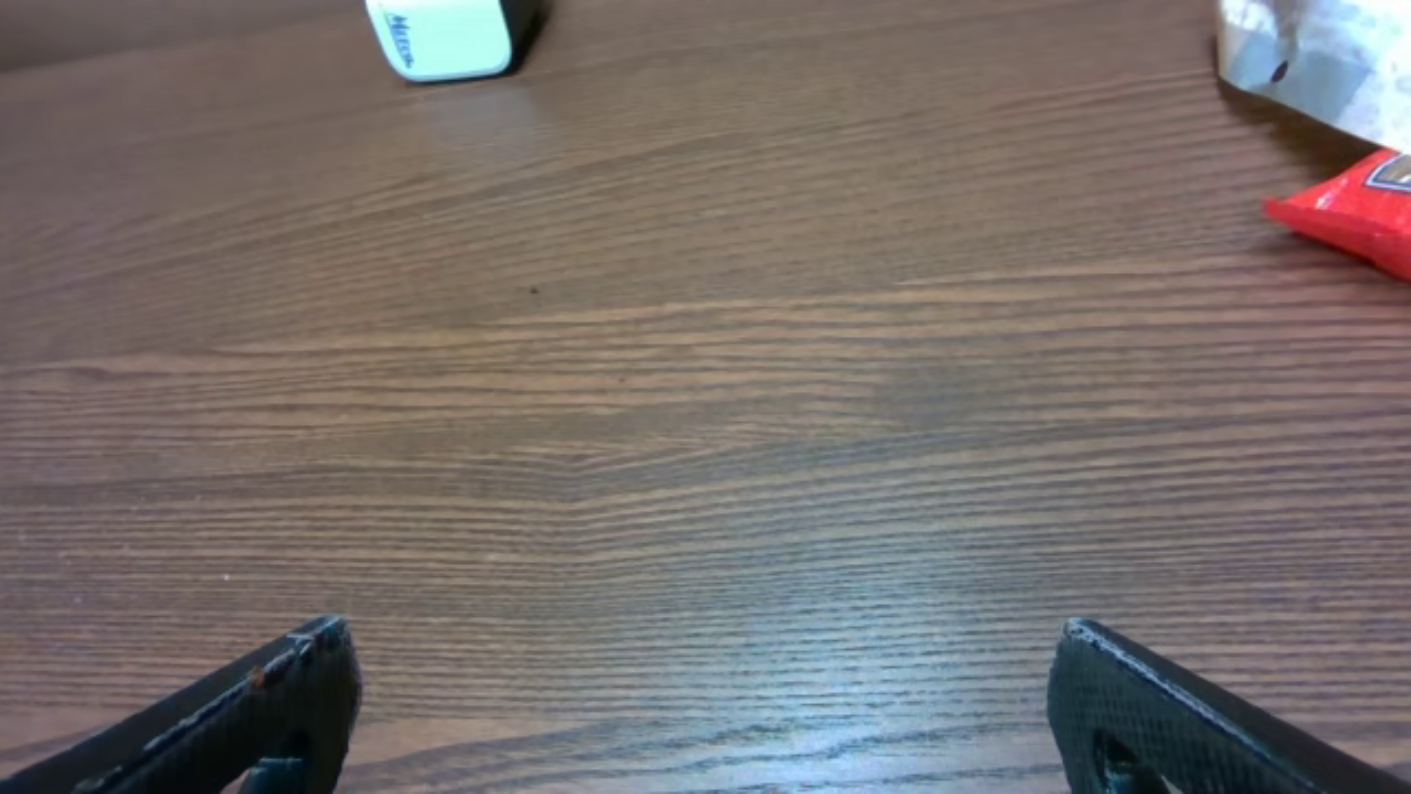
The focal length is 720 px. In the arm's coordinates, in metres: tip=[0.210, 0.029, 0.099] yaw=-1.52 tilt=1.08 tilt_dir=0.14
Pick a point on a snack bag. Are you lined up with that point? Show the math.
Snack bag: at (1350, 210)
Spot straight below the gripper: (770, 789)
Gap right in the image: about 0.201 m
Gap up in the image: about 0.159 m
Image right, in the arm's axes = (cos(yaw), sin(yaw)) = (cos(-1.52), sin(-1.52)) = (0.051, -0.999)
Image up, in the arm's axes = (-sin(yaw), cos(yaw)) = (0.999, 0.051)
Move = gap right * image right + gap up * image up = 0.201 * (0.051, -0.999) + 0.159 * (0.999, 0.051) = (0.169, -0.193) m
New position = tip + move = (0.210, 0.029) + (0.169, -0.193) = (0.379, -0.164) m
Distance to move = sqrt(0.169^2 + (-0.193)^2) = 0.257 m
Lined up (within 0.02 m)? 0.257 >= 0.02, so no
